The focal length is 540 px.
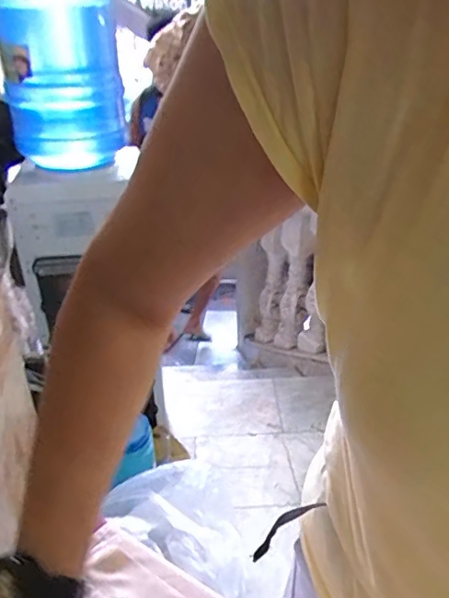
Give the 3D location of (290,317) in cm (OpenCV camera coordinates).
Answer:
(29.7, 8.8, 242.0)

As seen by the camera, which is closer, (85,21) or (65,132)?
(85,21)

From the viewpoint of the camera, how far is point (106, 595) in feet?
1.592

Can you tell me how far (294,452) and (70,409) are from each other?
4.775ft

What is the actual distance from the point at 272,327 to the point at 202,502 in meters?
1.551

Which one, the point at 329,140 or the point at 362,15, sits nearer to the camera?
the point at 362,15

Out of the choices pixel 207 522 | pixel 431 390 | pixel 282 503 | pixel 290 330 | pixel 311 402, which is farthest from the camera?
pixel 290 330

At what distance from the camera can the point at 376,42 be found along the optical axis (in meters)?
0.194

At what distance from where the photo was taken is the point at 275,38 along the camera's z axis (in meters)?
0.211

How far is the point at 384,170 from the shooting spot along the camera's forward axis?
0.212 metres

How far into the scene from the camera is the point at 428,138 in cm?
19.7

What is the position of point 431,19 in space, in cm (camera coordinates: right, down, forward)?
(6.9, -9.2, 18.4)

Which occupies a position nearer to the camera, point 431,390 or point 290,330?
point 431,390

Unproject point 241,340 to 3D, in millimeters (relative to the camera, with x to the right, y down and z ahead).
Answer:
(89, 219, 2769)

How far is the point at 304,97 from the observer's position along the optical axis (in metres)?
0.218

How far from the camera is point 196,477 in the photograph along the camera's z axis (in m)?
1.079

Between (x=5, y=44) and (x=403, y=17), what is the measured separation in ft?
3.683

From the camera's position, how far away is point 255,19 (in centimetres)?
21.5

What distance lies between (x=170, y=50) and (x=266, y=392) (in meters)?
1.294

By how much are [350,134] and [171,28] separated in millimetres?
2100

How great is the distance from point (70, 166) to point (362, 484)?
3.599ft

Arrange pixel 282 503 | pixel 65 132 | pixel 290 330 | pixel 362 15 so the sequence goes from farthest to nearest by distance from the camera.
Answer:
pixel 290 330, pixel 282 503, pixel 65 132, pixel 362 15

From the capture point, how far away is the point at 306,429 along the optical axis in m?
1.801
